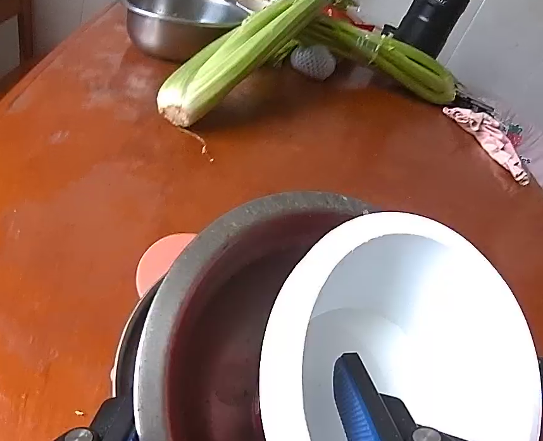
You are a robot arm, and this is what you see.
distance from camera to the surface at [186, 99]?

13in

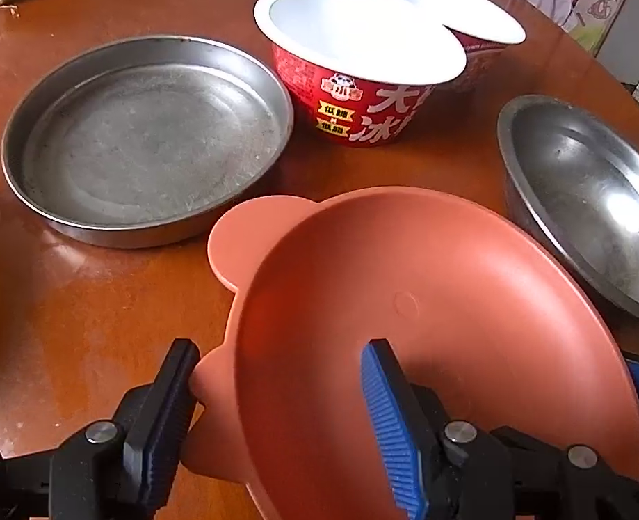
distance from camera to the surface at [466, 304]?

6in

